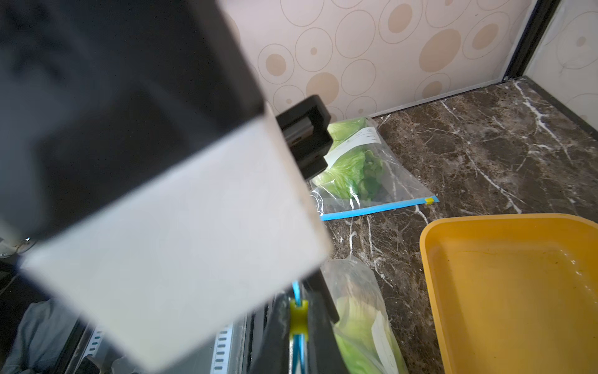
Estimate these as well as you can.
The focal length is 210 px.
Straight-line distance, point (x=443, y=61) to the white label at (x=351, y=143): 41.5 cm.
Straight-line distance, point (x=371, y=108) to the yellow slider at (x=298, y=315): 73.8 cm.
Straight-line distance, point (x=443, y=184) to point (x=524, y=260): 17.9 cm.
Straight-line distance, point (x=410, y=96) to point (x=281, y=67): 42.7 cm.
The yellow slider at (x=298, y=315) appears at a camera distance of 8.3 cm.
